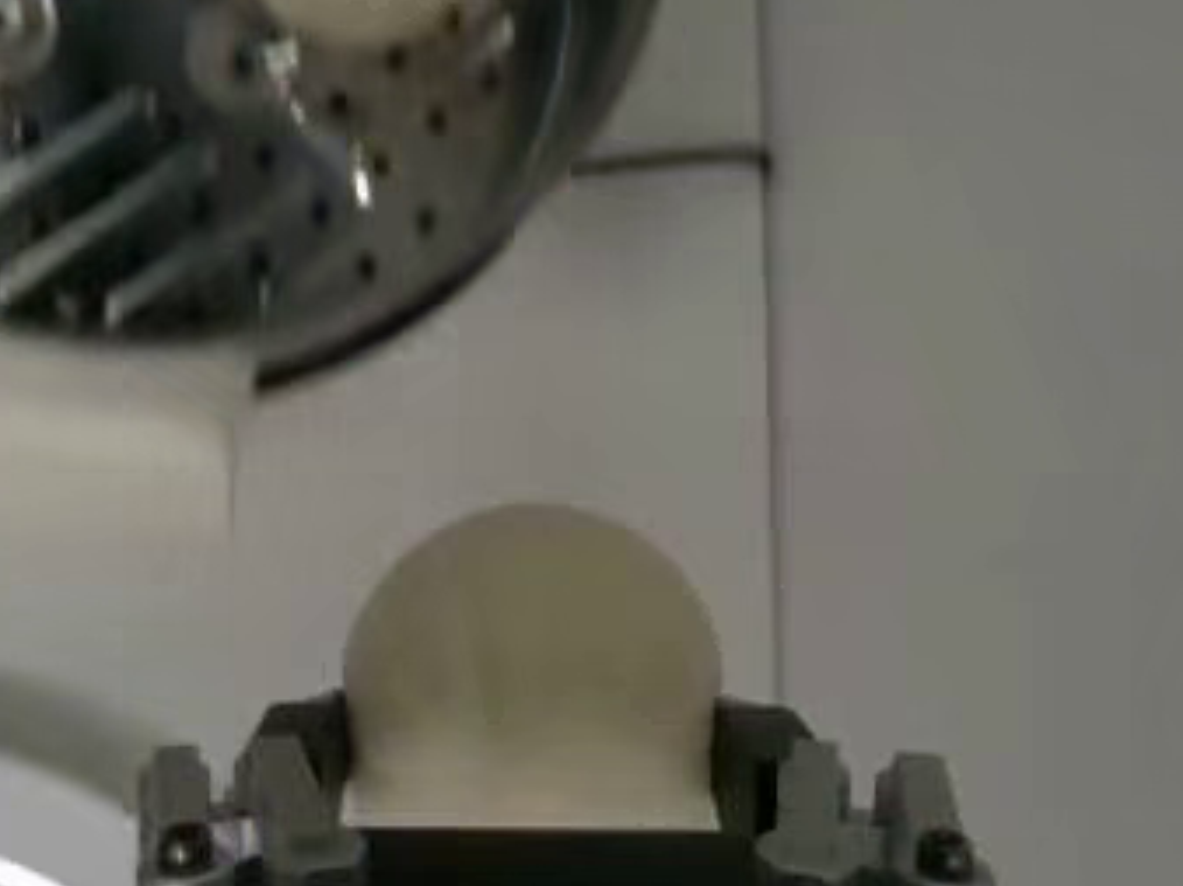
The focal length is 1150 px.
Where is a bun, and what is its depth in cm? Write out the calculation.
Position in the image: (537, 667)
Opposite edges: (344, 667), (719, 667)
Apparent span = 719 − 344 = 375 px
Real span ≈ 7.6 cm
Distance = focal length × real span ÷ apparent span = 1150 × 7.6 ÷ 375 = 23.3 cm
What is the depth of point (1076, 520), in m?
0.58
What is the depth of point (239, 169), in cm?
34.7
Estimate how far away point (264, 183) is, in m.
0.35
